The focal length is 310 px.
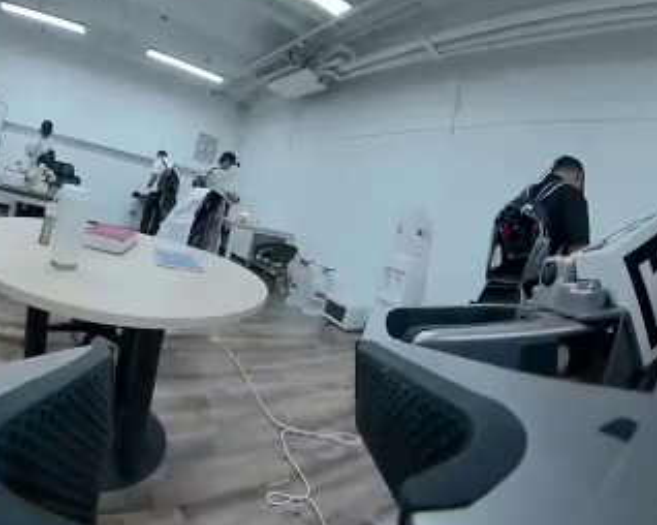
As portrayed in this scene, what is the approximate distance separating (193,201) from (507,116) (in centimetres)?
281.2

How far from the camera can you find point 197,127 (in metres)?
5.315

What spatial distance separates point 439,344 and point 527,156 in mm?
3041

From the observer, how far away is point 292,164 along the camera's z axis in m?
4.710

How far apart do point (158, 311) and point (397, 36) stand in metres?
3.971

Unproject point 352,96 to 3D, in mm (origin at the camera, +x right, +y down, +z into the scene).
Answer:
(414, -2236, 3956)

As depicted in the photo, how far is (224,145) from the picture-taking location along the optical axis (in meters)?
5.825

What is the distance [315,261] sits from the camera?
163.59 inches

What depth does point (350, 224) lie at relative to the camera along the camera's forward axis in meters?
3.844

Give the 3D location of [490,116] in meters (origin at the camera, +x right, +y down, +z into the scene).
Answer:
(1.601, -1.287, 2.743)

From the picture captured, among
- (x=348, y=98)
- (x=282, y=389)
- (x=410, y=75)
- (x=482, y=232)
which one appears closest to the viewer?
(x=282, y=389)

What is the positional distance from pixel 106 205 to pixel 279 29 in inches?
167.31

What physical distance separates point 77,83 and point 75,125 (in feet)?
2.465

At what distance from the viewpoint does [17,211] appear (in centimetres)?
206.2

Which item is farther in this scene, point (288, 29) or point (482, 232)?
point (288, 29)

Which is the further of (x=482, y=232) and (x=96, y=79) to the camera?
(x=96, y=79)

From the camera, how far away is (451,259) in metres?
2.996

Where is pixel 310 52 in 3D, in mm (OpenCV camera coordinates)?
(-107, -2780, 3621)

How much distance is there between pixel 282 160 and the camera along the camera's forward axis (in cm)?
490.8

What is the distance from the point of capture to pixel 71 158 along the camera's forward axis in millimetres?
3890

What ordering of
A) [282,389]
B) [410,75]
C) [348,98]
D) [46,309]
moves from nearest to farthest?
[46,309] → [282,389] → [410,75] → [348,98]

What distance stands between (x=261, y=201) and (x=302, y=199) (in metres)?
1.037

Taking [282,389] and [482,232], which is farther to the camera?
[482,232]
